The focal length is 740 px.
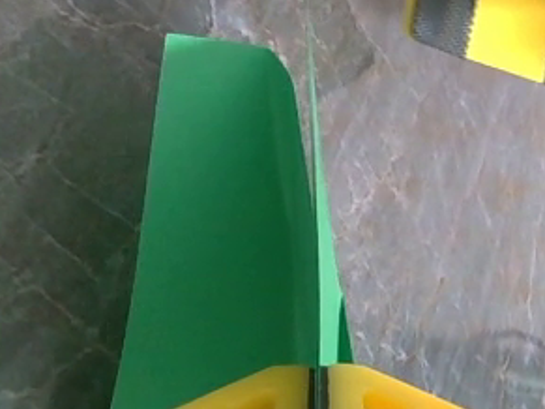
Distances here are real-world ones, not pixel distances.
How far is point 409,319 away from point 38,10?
15.8 cm

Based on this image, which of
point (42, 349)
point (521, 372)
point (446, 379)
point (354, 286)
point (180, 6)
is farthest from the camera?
point (521, 372)

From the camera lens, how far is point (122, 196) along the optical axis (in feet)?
0.414

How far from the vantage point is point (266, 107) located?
0.138m

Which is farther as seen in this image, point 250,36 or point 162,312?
point 250,36

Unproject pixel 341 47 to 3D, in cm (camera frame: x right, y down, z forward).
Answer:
(1.8, -4.0, 18.7)

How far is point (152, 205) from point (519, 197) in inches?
9.42

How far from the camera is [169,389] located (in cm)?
12.8

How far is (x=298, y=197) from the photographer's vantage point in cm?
13.2

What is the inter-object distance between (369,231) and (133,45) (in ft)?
0.329

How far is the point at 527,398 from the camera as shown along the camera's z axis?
1.153ft

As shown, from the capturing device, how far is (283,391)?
0.277 ft

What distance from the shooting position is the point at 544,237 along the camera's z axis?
0.373m

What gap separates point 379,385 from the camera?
0.085 metres

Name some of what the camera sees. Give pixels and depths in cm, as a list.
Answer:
- paper [223, 222]: 13.3 cm

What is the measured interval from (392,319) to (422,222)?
0.035 metres

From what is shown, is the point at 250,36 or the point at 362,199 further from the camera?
the point at 362,199

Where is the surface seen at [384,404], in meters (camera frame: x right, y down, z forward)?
(0.012, 0.021, 0.082)
